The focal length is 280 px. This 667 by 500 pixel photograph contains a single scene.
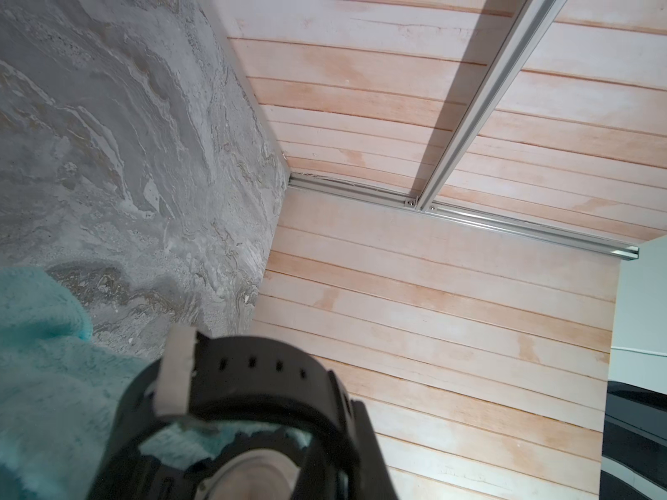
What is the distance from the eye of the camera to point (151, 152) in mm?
304

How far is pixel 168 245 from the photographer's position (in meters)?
0.357

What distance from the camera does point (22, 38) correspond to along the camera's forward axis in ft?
0.627

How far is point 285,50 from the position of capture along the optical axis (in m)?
0.419

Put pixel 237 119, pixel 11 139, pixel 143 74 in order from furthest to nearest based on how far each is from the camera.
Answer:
1. pixel 237 119
2. pixel 143 74
3. pixel 11 139

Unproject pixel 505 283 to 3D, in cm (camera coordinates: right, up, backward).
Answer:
(46.1, -8.4, -73.3)

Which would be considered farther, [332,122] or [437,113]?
[332,122]

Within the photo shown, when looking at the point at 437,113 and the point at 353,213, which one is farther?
the point at 353,213

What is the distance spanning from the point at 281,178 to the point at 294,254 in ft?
0.669

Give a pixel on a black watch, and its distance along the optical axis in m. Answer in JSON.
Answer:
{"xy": [252, 372], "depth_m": 0.070}

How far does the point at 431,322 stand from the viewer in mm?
733

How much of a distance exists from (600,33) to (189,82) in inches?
18.42

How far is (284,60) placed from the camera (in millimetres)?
437

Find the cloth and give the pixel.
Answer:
(15, 346)

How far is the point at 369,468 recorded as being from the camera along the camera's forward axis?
0.209 feet

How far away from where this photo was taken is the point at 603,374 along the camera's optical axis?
681 millimetres

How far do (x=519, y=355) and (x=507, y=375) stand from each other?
5.7 centimetres

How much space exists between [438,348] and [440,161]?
1.466ft

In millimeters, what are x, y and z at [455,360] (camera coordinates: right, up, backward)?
(317, -271, -714)
